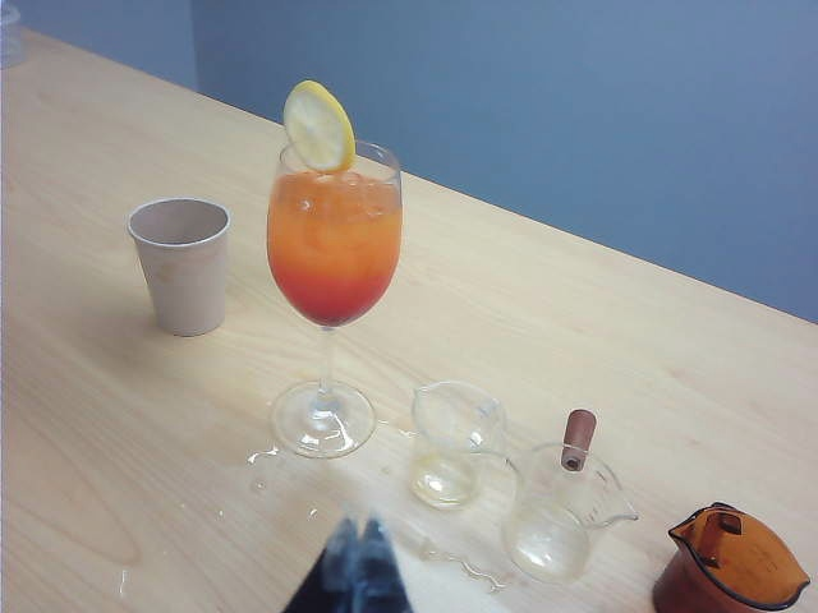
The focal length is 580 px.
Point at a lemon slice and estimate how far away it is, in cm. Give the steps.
Pixel: (316, 121)
Edges: (296, 84), (339, 170)
Apparent span = √((339 - 296)² + (170 - 84)²) = 96 px
Real span ≈ 5.2 cm
Depth = focal length × real span / apparent span = 580 × 5.2 / 96 = 31.4 cm
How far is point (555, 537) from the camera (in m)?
0.370
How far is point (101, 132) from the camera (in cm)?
79.0
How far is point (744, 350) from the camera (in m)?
0.569
